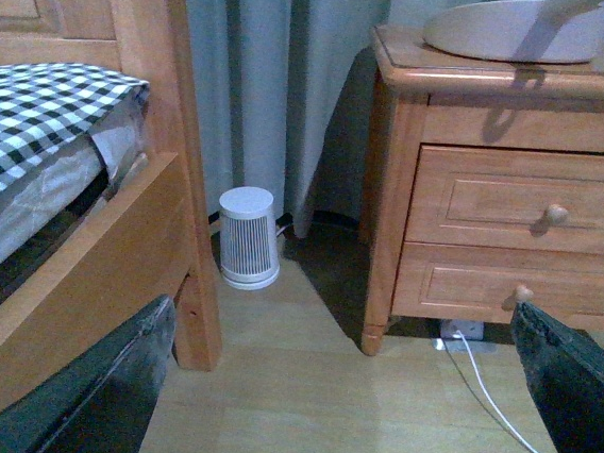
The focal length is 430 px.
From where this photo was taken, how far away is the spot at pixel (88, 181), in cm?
It's 36.6 cm away.
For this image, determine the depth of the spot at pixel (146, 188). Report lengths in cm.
Close to 40.3 cm.
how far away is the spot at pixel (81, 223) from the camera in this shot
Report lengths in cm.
Around 35.5 cm.
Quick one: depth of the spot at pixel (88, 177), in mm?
That's 366 mm.
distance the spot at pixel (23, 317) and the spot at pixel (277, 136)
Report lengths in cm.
Looks like 69.1 cm.
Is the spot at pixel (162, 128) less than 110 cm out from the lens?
yes
